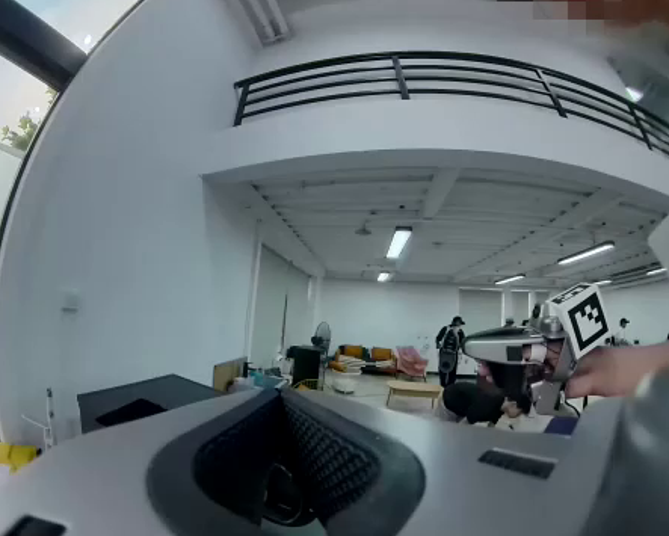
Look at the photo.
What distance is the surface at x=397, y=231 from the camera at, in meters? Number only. 2.53
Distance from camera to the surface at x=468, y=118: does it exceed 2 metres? No.
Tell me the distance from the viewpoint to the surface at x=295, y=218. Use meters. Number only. 3.14
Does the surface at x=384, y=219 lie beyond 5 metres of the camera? No.
